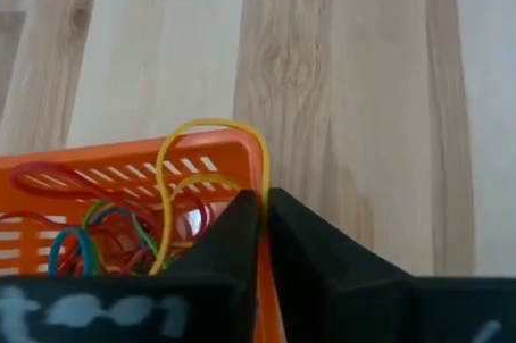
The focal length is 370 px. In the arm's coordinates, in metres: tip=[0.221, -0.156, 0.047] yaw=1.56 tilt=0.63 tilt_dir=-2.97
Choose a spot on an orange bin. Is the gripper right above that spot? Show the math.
Orange bin: pixel (94, 160)
Where the gripper would land: (272, 220)
Error right in the picture ≈ -0.056 m
Error up in the picture ≈ 0.015 m
Picture right, in the arm's axes = (cos(yaw), sin(yaw)) = (cos(1.56), sin(1.56)) = (0.011, 1.000)
Picture up, in the arm's axes = (-sin(yaw), cos(yaw)) = (-1.000, 0.011)
Move = error right · picture right + error up · picture up = -0.056 · (0.011, 1.000) + 0.015 · (-1.000, 0.011) = (-0.016, -0.056) m
Goal = tip + move = (0.221, -0.156) + (-0.016, -0.056) = (0.205, -0.212) m
Distance to move = √((-0.016)² + (-0.056)²) = 0.058 m
Lined up (within 0.02 m)? 0.058 ≥ 0.02, so no
